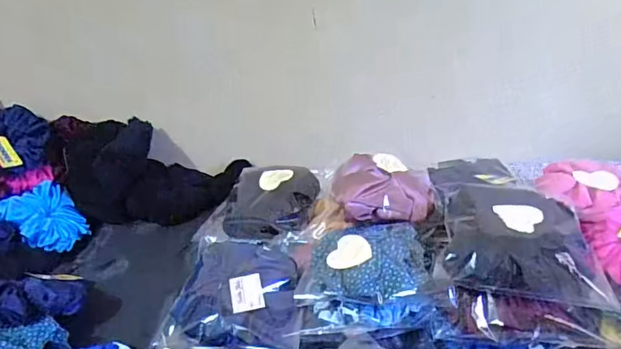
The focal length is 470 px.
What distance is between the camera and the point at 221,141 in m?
0.808

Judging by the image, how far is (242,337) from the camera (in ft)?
1.460

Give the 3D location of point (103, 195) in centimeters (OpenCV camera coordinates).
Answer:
(-31.8, 3.3, 72.5)

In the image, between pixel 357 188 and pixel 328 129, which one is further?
pixel 328 129

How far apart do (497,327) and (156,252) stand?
0.457 metres

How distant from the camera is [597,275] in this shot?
1.357 feet

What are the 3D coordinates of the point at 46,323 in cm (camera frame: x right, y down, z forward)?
(-27.6, 15.6, 49.2)

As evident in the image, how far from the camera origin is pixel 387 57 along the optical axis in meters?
0.714

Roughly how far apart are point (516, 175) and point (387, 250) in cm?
24.6

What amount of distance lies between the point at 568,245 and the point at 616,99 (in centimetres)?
38.9

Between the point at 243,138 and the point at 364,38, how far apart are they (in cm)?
25.7

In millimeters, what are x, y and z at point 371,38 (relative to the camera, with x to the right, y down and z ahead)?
(91, -204, 706)

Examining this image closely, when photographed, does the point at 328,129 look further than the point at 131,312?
Yes

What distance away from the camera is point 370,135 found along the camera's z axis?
746 millimetres

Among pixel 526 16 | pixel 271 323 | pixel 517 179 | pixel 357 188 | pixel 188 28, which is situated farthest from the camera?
pixel 188 28

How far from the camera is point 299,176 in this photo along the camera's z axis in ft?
2.041

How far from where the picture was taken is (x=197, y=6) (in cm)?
74.1

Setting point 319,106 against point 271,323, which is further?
point 319,106

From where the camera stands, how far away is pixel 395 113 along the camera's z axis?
73.7 cm

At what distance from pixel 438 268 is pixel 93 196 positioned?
1.781 feet

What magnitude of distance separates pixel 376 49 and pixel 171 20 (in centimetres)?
33.0

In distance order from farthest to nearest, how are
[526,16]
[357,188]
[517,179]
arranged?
[526,16], [517,179], [357,188]

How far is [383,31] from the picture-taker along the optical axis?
2.303 feet
